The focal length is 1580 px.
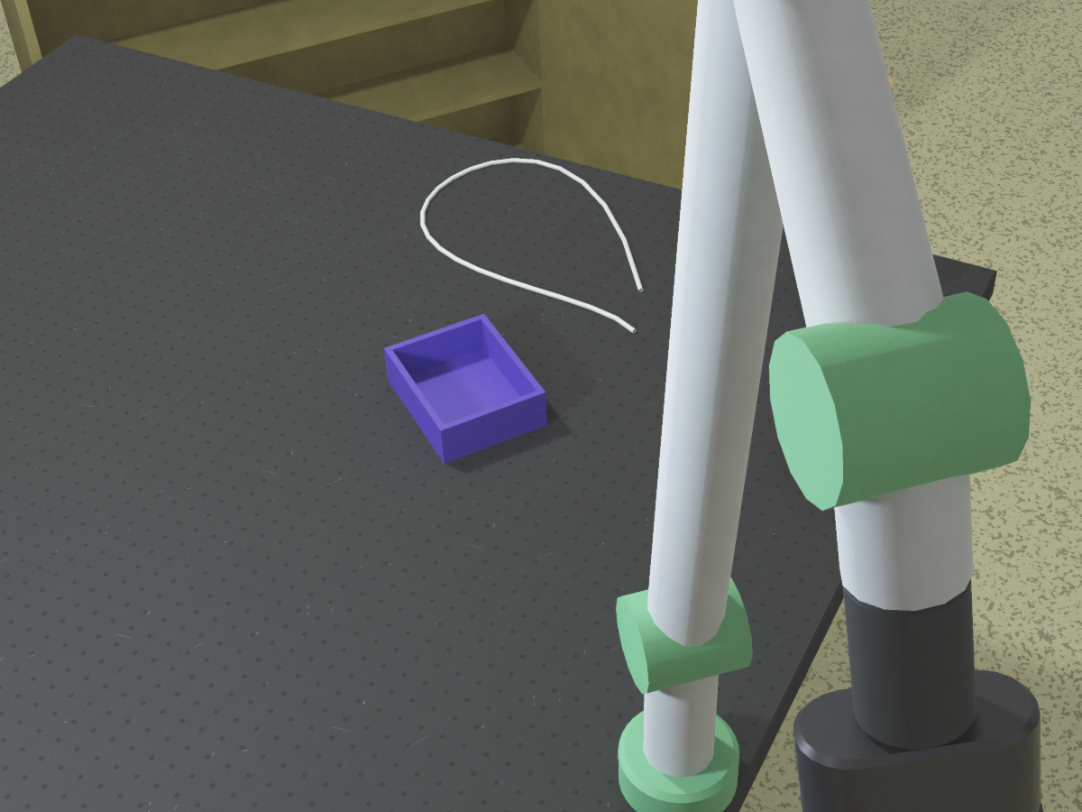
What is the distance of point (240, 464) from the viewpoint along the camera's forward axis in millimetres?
1288

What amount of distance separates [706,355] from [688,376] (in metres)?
0.021

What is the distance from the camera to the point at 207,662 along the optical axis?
113.6 cm

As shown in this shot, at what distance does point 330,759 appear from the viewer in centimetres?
107.1

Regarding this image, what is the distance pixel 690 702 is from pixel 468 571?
0.282 meters

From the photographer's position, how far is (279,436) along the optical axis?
1311 millimetres

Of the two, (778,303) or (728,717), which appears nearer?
(728,717)

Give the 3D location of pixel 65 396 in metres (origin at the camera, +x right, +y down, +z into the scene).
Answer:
(-0.409, -0.008, 1.358)

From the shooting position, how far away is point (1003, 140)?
3.128 m

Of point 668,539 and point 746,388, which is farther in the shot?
point 668,539

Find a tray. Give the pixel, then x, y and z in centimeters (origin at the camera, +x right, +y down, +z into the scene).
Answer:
[465, 387], at (-6.4, -1.6, 134.3)

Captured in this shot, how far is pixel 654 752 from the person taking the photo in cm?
100.4

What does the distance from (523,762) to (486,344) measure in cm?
42.5

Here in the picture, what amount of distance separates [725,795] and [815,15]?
0.612 meters

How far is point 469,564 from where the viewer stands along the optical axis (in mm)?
1198

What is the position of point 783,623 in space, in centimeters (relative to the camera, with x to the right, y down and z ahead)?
(17.5, 15.7, 114.4)

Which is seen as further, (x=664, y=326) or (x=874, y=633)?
(x=664, y=326)

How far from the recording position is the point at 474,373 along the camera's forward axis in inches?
53.38
